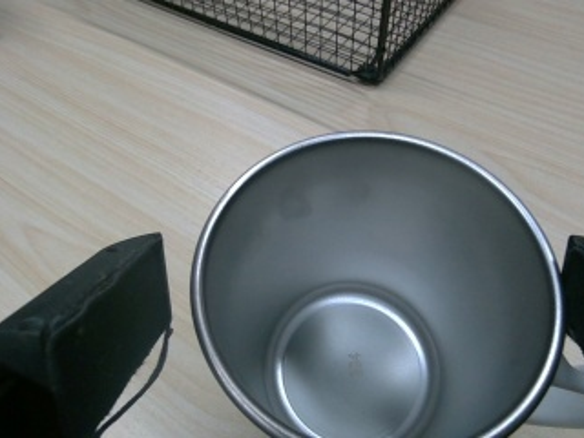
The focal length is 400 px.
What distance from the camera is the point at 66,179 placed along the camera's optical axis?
25.2cm

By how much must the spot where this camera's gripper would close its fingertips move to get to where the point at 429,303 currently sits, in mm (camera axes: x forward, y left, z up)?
(1, -22, -18)

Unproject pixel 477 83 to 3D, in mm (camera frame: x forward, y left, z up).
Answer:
(286, -139, 102)

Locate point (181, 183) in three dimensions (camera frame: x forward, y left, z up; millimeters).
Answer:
(245, 66, 21)

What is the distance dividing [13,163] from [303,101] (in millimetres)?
190

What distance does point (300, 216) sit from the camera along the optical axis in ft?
0.370

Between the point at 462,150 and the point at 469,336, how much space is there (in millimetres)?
177

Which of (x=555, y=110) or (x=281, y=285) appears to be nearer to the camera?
(x=281, y=285)

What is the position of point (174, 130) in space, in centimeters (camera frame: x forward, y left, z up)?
(27.2, 7.8, 5.9)

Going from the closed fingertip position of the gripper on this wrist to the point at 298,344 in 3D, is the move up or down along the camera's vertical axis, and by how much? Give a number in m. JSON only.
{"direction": "down", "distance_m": 0.030}

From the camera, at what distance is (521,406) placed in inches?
2.84

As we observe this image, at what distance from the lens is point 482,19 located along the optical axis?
336 mm

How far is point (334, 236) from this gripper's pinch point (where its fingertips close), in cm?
0.9

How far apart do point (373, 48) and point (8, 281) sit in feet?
0.929

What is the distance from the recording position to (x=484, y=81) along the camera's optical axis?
287 mm

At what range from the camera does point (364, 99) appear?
0.919ft

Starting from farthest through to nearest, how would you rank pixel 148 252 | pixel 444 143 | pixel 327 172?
pixel 444 143 → pixel 327 172 → pixel 148 252

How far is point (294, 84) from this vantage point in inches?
11.57

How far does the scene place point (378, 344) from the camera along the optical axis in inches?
4.52

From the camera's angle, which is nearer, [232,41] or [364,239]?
[364,239]

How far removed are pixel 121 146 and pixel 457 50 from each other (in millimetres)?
264

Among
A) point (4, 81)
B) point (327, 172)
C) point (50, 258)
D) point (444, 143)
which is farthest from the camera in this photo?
point (4, 81)

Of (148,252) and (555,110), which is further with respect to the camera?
(555,110)

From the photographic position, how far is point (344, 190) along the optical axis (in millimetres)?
112

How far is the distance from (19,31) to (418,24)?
33.9cm

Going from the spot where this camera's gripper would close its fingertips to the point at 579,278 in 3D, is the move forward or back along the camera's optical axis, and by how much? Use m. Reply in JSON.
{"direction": "back", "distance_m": 0.037}
